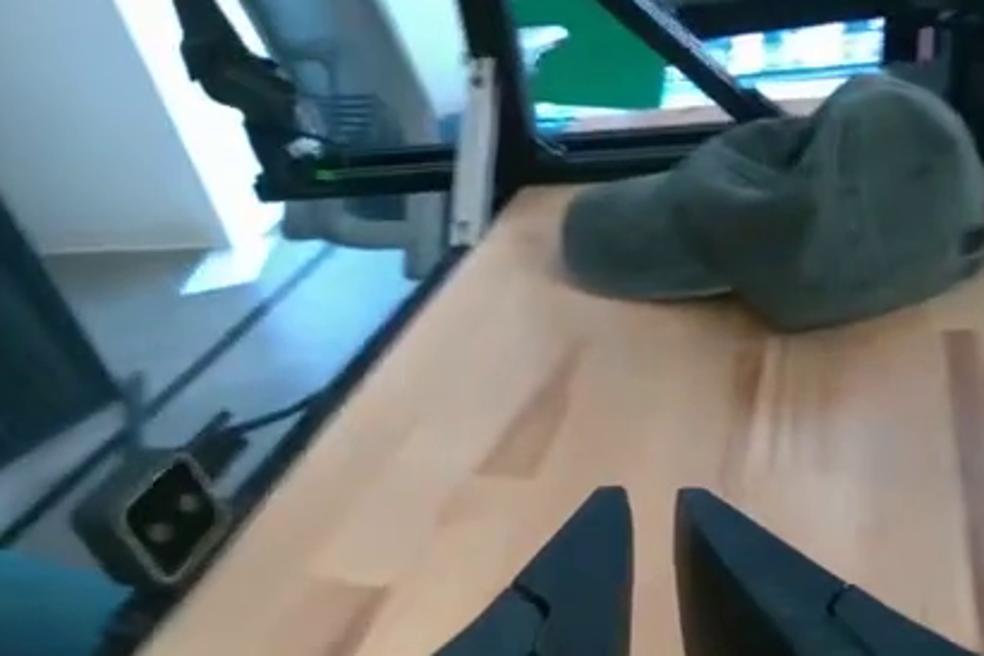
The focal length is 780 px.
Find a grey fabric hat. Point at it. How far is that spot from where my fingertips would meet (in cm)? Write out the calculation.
Where the fingertips would meet: pixel (659, 517), depth ≈ 10.9 cm
Grey fabric hat: pixel (817, 214), depth ≈ 40.1 cm
Ahead = object depth − fingertip depth = 40.1 − 10.9 = 29.2 cm
Right of the fingertips ≈ 11.0 cm
Down from the fingertips ≈ -10.7 cm
Straight-line distance = √(ahead² + right² + down²) = √(29.2² + 11.0² + (-10.7)²) = 33.0 cm
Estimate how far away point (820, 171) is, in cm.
40.6
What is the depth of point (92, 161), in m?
2.739
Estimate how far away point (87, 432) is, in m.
2.132
